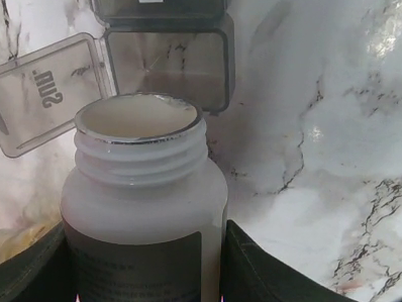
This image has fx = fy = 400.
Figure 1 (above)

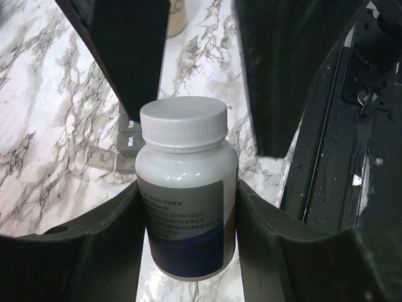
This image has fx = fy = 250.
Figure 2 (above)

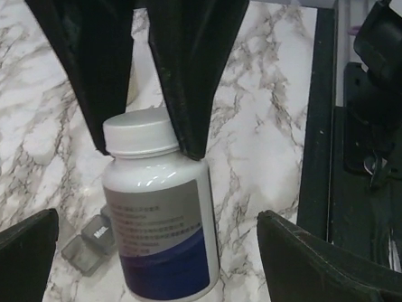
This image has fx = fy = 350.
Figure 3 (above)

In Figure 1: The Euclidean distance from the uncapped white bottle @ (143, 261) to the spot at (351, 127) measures 8.7 cm.
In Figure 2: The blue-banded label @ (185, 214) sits 10.5 cm from the camera.
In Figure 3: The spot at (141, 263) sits 15.2 cm from the camera.
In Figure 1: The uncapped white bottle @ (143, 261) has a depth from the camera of 10.1 cm.
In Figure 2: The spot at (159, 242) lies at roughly 11.9 cm from the camera.
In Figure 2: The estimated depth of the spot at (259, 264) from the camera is 8.1 cm.
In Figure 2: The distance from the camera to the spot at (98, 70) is 41.0 cm.
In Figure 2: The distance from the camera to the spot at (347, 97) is 37.7 cm.
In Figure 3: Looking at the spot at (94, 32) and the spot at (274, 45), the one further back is the spot at (274, 45).
